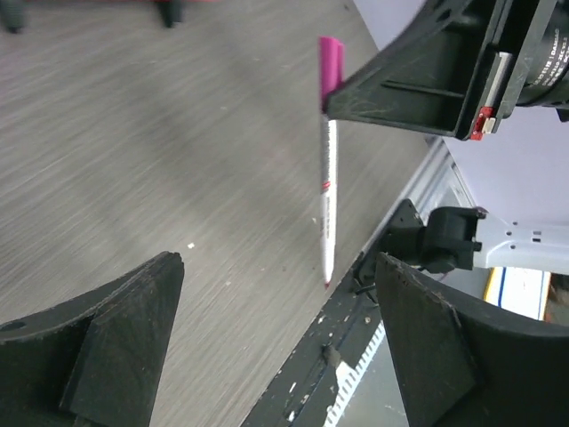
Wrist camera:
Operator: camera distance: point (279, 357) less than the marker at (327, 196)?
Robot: No
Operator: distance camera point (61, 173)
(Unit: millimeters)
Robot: 314 millimeters or so.
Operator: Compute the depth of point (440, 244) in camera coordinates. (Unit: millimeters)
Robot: It's 467 millimeters away.
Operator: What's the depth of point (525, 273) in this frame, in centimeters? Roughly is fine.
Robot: I'd estimate 90 centimeters.
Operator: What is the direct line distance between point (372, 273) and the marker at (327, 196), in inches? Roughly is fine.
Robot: I get 13 inches.
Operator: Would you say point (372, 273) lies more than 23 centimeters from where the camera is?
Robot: Yes
